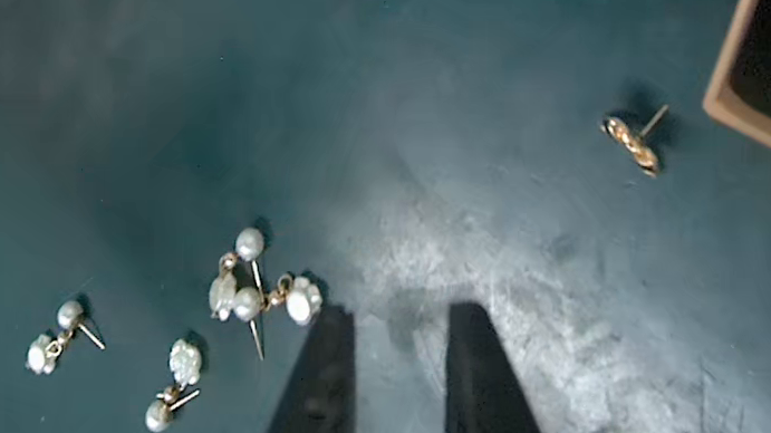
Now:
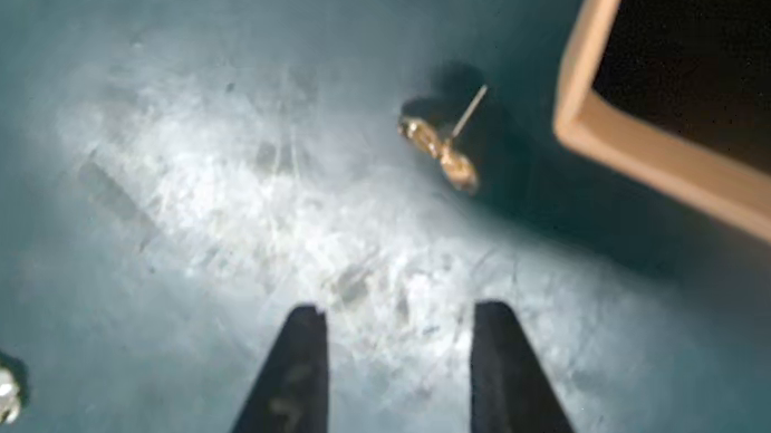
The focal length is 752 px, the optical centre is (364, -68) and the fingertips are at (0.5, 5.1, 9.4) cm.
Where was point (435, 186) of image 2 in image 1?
[627, 170]
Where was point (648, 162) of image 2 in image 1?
[768, 133]
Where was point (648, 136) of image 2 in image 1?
[768, 121]
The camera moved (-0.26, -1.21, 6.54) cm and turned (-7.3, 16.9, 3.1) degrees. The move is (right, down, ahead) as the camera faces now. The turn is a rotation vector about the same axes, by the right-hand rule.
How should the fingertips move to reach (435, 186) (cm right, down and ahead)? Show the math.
In image 1: (627, 170)
Lens distortion: small
Corrected for the turn = (627, 170) rotated by (7.3, -16.9, -3.1) degrees = (400, 50)
Parallax in y = 50 - 186 = -136 px
Pixels from centre = 50 - (-68) = 118 px
Depth = (focal length · move down - pixels from centre · move ahead) / parallax = (752 · (-1.21) - 118 · 6.54) / (-136) = (-909.92 - 771.72) / (-136) = -1681.64 / (-136) = 12.4 cm
Right of the camera ≈ 1.2 cm
Down from the camera ≈ 3.9 cm
Offset = (right, down, depth) - fingertips = (1.2, 3.9, 12.4) - (0.5, 5.1, 9.4) = (0.7, -1.2, 3.0) cm
If I closed now, would that point be between the fingertips? no
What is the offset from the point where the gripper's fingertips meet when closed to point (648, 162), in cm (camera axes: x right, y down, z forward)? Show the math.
In image 1: (768, 133)
Lens distortion: small
Corrected for the turn = (768, 133) rotated by (7.3, -16.9, -3.1) degrees = (516, 4)
Parallax in y = 4 - 162 = -158 px
Pixels from centre = 4 - (-68) = 72 px
Depth = (focal length · move down - pixels from centre · move ahead) / parallax = (752 · (-1.21) - 72 · 6.54) / (-158) = (-909.92 - 470.88) / (-158) = -1380.8 / (-158) = 8.7 cm
Right of the camera ≈ 3.3 cm
Down from the camera ≈ 2.5 cm
Offset = (right, down, depth) - fingertips = (3.3, 2.5, 8.7) - (0.5, 5.1, 9.4) = (2.8, -2.6, -0.7) cm
If I closed now, would that point be between the fingertips? no
